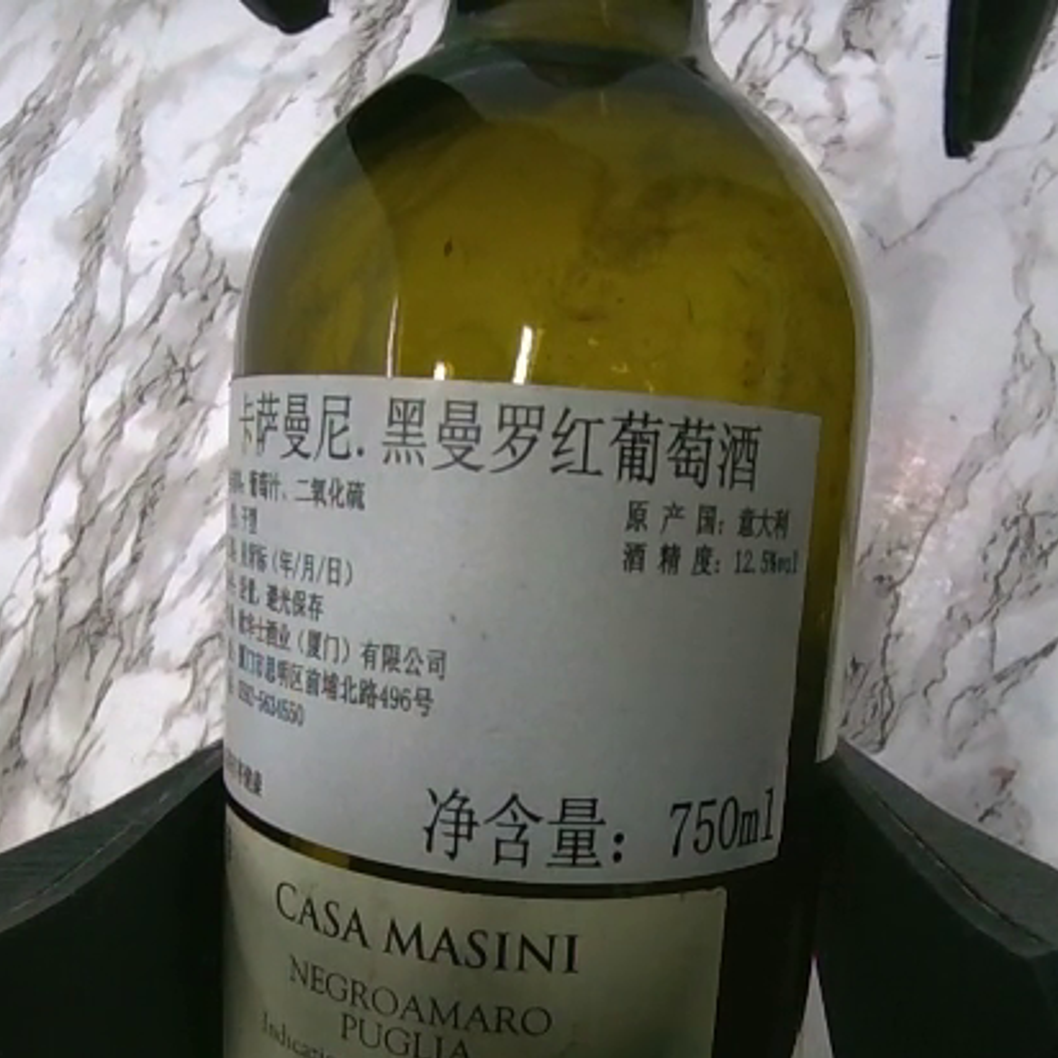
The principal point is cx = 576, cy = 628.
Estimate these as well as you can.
Estimate the camera-relative 3D coordinates of the labelled bottle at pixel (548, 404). Units: centimetres. Axes: x right, y up, z backward.
=> (-0.2, 2.0, -8.8)
What are the camera-frame x, y, z coordinates of the white label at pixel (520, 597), in centimetres? The axes are x right, y up, z backward.
=> (-0.5, 0.3, -9.1)
